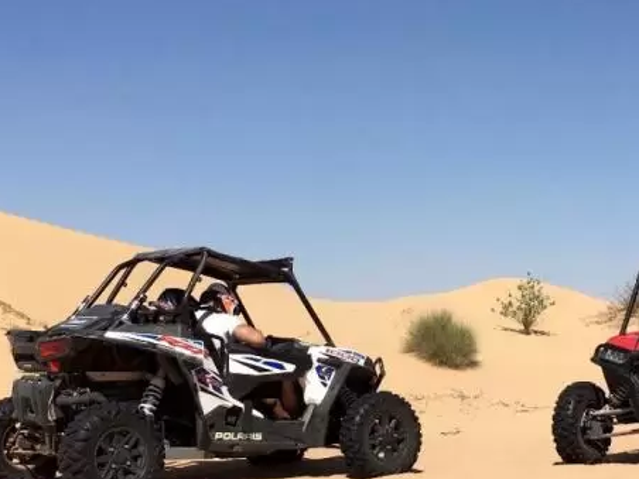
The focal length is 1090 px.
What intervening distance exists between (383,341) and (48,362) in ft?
68.9

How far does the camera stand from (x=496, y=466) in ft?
32.9

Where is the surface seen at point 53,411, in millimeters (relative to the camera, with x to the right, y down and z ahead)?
(-2032, 1335, 8506)

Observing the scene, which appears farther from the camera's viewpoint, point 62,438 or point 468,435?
point 468,435

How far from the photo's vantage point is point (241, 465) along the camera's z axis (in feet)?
34.8

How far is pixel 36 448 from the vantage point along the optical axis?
8.94 meters

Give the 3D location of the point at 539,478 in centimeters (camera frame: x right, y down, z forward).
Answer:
(188, 205, 907)

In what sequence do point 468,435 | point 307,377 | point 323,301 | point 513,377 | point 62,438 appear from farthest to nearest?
point 323,301 > point 513,377 > point 468,435 > point 307,377 > point 62,438

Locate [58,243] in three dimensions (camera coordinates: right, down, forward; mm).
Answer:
(-8317, 187, 35869)

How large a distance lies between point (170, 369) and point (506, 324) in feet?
95.1

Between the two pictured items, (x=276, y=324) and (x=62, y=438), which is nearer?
(x=62, y=438)

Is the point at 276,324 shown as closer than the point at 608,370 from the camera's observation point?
No

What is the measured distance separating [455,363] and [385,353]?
2.17 m

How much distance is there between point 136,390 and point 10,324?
14.5 m

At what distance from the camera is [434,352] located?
25891mm

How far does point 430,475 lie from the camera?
948cm

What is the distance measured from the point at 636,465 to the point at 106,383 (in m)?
4.79

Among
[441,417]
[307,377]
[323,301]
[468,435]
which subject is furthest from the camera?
[323,301]

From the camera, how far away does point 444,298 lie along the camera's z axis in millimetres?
46099

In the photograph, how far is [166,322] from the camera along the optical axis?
8713mm

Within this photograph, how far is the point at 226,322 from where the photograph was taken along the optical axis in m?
9.00

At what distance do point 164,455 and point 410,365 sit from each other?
56.6 ft

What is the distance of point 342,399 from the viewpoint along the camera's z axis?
9744mm
